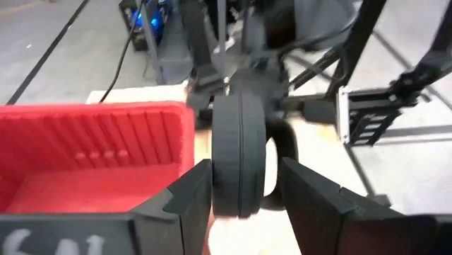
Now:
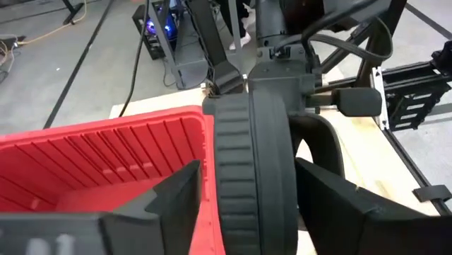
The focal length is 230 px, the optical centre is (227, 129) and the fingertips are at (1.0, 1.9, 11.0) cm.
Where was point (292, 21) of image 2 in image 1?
[272, 38]
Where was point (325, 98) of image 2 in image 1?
[293, 106]
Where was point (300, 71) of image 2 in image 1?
[273, 81]
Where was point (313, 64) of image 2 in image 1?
[284, 76]
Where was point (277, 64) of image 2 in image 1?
[255, 73]
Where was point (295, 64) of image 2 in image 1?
[270, 75]
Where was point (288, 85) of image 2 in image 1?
[263, 92]
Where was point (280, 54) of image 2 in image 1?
[259, 64]
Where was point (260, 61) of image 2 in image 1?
[242, 68]
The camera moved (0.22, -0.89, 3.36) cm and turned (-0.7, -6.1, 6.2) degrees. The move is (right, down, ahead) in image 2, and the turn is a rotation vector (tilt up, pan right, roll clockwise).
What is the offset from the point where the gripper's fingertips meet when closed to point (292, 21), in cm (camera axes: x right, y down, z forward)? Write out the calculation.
Match in image 1: (272, 38)
Lens distortion: small
Corrected for the turn = (272, 38) rotated by (0.7, 6.1, -6.2) degrees = (288, 27)
Parallax in y = 27 − 21 = 6 px, too small to triangulate
Depth by eye ≈ 22.0 cm
Right of the camera = (x − centre x) × depth ÷ focal length = (292 − 227) × 22.0 ÷ 230 = 6.2 cm
Down from the camera = (y − centre y) × depth ÷ focal length = (21 − 129) × 22.0 ÷ 230 = -10.3 cm
Offset = (right, down, depth) − fingertips = (6.2, -10.3, 22.0) − (1.0, 1.9, 11.0) = (5.2, -12.2, 11.0) cm
Would closing now pinch that exact spot? no
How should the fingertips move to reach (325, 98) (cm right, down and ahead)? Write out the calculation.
Match in image 1: (293, 106)
Lens distortion: small
Corrected for the turn = (293, 106) rotated by (0.7, 6.1, -6.2) degrees = (317, 94)
Parallax in x = 317 − 325 = -8 px, too small to triangulate
Depth by eye ≈ 24.1 cm
Right of the camera = (x − centre x) × depth ÷ focal length = (325 − 227) × 24.1 ÷ 230 = 10.3 cm
Down from the camera = (y − centre y) × depth ÷ focal length = (98 − 129) × 24.1 ÷ 230 = -3.2 cm
Offset = (right, down, depth) − fingertips = (10.3, -3.2, 24.1) − (1.0, 1.9, 11.0) = (9.3, -5.1, 13.1) cm
Would closing now pinch that exact spot? no
